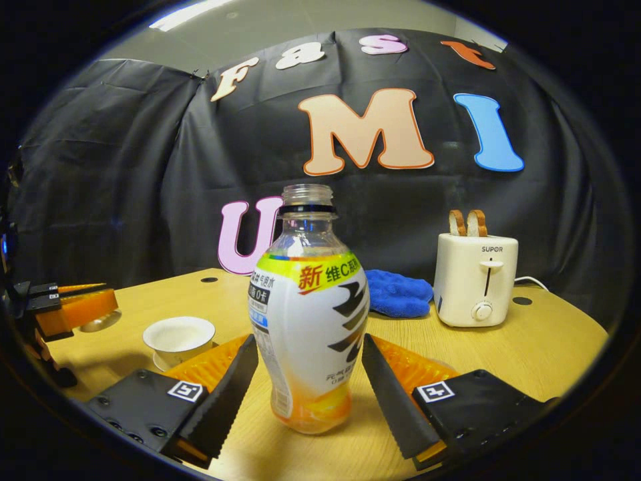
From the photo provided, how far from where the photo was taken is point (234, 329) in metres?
0.31

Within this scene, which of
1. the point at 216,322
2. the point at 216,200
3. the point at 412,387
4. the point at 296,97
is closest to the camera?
the point at 412,387

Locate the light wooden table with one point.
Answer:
(555, 347)

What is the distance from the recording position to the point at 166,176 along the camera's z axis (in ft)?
2.47

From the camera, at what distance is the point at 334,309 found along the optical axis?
8.4 cm

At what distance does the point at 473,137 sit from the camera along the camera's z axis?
395mm

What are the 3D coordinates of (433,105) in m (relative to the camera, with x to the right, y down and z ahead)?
(0.319, -0.435, 0.425)

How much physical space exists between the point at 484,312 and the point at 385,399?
0.27 metres

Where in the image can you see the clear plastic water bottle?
(309, 314)

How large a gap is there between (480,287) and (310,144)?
23.82 inches

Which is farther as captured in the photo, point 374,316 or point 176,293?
point 176,293

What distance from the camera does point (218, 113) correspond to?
2.441ft

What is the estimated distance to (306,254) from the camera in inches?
3.53

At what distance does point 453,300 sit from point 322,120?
0.63 m

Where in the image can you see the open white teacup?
[178, 337]

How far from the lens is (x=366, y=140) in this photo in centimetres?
52.3

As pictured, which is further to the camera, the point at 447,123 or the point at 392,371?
the point at 447,123

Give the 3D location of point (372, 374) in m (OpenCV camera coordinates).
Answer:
(0.033, 0.093, 0.105)

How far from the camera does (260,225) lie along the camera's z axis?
692 millimetres

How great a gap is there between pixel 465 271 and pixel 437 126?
44.4 centimetres
